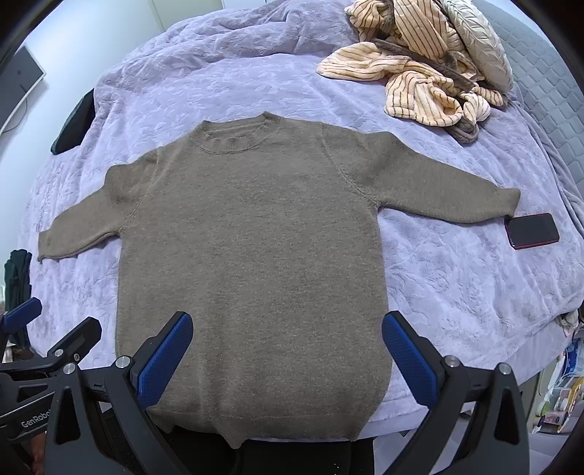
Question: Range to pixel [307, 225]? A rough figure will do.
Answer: 31 cm

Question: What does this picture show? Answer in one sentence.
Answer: A plain long-sleeved top is spread out on a bed with a pale fluffy cover, with two black grippers with blue pads reaching in from the bottom.

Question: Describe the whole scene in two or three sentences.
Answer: A grey-brown long-sleeved top lies flat on a bed with a light lavender-grey cover, its sleeves stretched out to both sides. A striped cream and dark cloth is bunched up at the upper right, and a phone lies near the end of the right sleeve. Two black grippers with blue pads are at the bottom of the view.

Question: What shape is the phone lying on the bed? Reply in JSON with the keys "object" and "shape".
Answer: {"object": "phone", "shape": "rectangle with rounded corners"}

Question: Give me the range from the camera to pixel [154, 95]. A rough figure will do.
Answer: 45 cm

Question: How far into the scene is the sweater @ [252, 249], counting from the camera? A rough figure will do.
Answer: 31 cm

